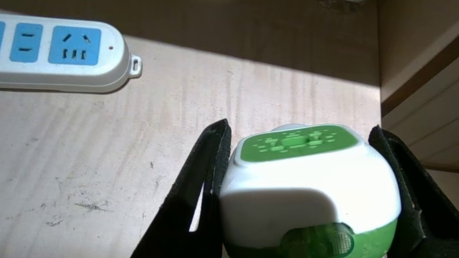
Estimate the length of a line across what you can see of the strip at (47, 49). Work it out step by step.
Real span ≈ 5.5 cm
Endpoints: (45, 89), (49, 18)
Apparent span = √((49 − 45)² + (89 − 18)²) = 71 px
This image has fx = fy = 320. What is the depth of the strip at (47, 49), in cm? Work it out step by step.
Depth = focal length × real span / apparent span = 320 × 5.5 / 71 = 24.8 cm
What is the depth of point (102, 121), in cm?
26.0
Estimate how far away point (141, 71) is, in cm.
27.7
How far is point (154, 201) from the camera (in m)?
0.246
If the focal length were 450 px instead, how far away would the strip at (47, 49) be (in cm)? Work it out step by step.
Depth = focal length × real span / apparent span = 450 × 5.5 / 71 = 34.9 cm
